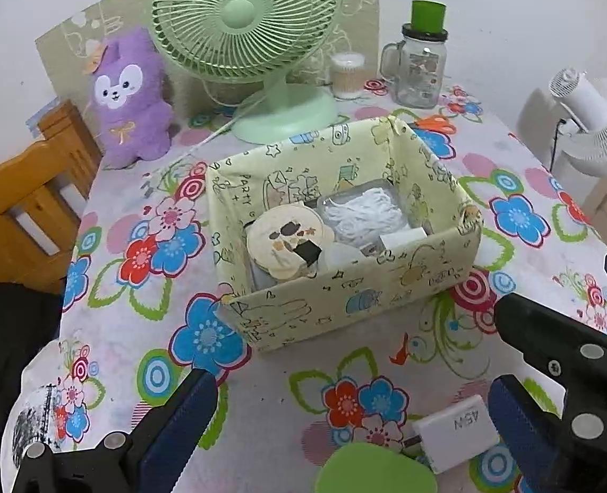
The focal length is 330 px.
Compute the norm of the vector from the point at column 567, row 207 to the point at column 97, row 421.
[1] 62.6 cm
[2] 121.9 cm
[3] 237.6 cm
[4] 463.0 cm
[1] 62.6 cm
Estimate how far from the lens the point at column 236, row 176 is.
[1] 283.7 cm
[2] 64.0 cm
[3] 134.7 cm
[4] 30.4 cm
[4] 30.4 cm
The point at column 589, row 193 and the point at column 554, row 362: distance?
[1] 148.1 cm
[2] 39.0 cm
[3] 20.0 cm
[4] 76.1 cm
[1] 148.1 cm
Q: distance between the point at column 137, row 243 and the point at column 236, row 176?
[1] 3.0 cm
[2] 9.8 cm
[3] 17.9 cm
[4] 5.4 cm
[3] 17.9 cm
